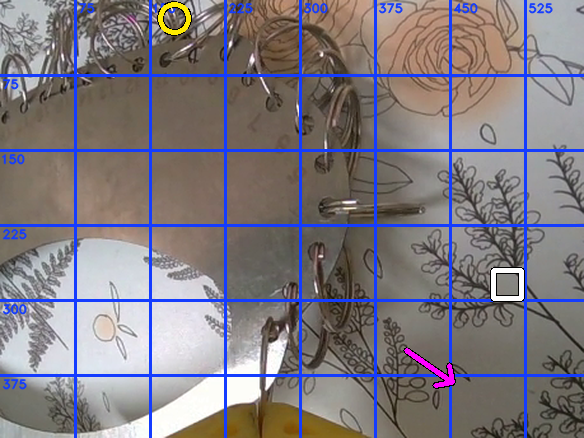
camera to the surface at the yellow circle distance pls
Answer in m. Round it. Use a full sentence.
Looking through the camera, the surface at the yellow circle is about 0.14 m away.
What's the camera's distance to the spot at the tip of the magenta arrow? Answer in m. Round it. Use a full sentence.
Looking through the camera, the spot at the tip of the magenta arrow is about 0.11 m away.
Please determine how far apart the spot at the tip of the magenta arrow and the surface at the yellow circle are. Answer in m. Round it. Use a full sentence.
The real-world distance between the spot at the tip of the magenta arrow and the surface at the yellow circle is approximately 0.12 m.
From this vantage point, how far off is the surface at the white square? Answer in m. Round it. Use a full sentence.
The image puts the surface at the white square at a depth of 0.11 m.
